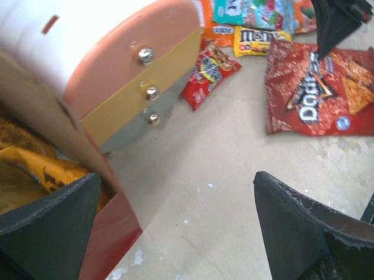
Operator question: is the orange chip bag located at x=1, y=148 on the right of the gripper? No.
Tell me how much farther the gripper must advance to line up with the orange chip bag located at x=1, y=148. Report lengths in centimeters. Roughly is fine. Roughly 13 centimeters.
